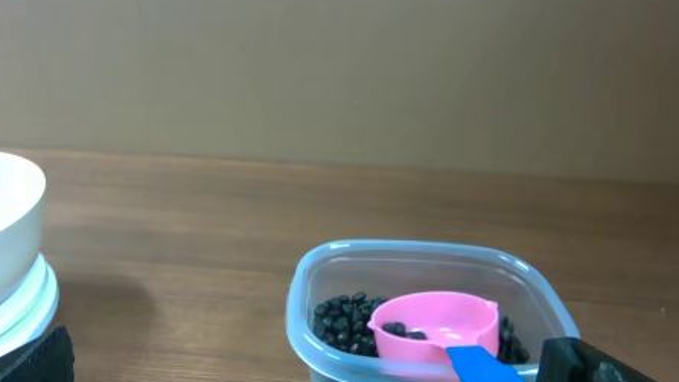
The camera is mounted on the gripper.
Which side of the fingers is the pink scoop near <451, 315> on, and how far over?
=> Right 0.089 m.
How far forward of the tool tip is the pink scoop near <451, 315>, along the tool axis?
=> ~0.184 m.
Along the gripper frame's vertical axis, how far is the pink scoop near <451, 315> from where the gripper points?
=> Down 0.144 m.
